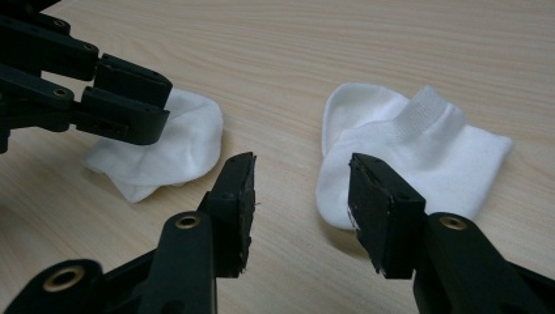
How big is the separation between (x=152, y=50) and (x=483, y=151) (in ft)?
0.983

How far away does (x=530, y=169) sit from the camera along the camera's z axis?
0.155m

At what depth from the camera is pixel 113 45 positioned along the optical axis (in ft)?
1.034

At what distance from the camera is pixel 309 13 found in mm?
293

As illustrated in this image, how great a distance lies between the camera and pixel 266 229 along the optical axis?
15.6 cm

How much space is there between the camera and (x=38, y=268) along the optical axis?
0.162 metres

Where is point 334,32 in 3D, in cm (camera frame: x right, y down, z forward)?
(5.4, -11.7, 26.6)

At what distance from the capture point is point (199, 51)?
279 mm

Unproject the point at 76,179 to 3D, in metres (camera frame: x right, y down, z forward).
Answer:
(-0.142, 0.016, 0.200)

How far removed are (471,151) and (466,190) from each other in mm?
24

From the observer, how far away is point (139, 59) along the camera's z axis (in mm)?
288

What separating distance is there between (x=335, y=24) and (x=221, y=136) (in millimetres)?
164

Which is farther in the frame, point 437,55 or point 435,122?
point 437,55

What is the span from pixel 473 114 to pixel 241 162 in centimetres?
16.9

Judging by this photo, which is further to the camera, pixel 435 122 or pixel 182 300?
pixel 435 122

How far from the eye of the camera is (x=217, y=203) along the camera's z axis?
0.230 feet

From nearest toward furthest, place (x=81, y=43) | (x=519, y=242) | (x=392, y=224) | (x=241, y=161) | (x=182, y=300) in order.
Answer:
(x=182, y=300), (x=392, y=224), (x=241, y=161), (x=519, y=242), (x=81, y=43)

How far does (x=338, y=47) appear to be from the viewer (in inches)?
9.83

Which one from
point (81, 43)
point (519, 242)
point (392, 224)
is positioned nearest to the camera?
point (392, 224)

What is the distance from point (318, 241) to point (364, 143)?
0.195 feet

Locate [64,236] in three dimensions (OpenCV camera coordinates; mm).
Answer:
(-130, 49, 173)

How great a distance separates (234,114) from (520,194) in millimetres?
181

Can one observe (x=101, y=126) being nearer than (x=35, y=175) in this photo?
Yes
